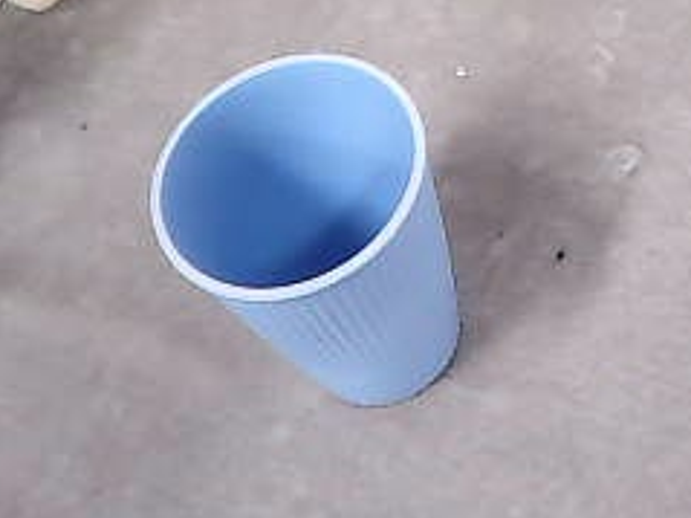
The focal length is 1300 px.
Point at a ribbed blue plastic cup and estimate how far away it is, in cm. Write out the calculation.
Pixel: (299, 215)
Opposite edges: (197, 106), (456, 310)
Apparent size = √((456 - 197)² + (310 - 106)²) = 330 px
True size ≈ 10.6 cm
Depth = focal length × true size / apparent size = 1300 × 10.6 / 330 = 41.8 cm
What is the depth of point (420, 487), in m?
0.420
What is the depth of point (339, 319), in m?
0.373
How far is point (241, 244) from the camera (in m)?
0.411
